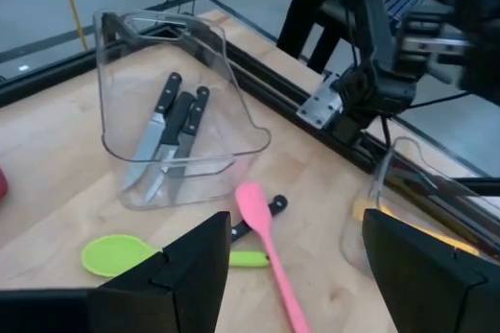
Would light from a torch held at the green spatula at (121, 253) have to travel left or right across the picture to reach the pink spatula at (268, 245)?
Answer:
right
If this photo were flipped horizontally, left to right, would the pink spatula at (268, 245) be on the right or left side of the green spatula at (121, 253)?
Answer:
left
